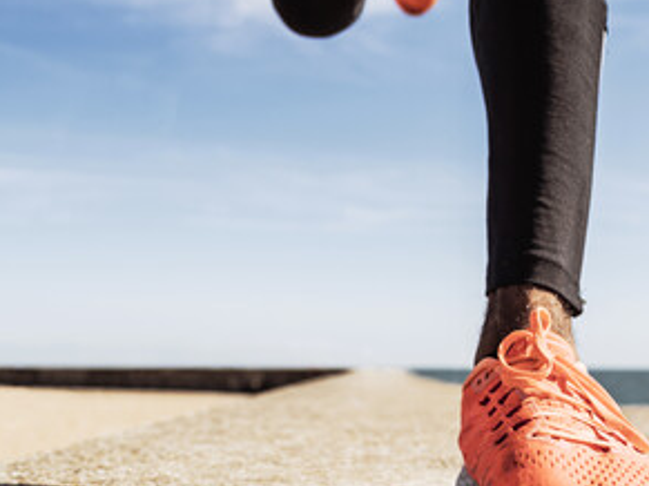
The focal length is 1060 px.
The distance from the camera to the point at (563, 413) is 57.9 cm.
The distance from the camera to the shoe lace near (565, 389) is 59.4 cm.
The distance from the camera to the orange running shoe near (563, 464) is 54.2 cm.
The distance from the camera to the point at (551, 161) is 60.4 cm.
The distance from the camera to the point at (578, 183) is 61.5 cm.
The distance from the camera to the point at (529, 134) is 60.7 cm.
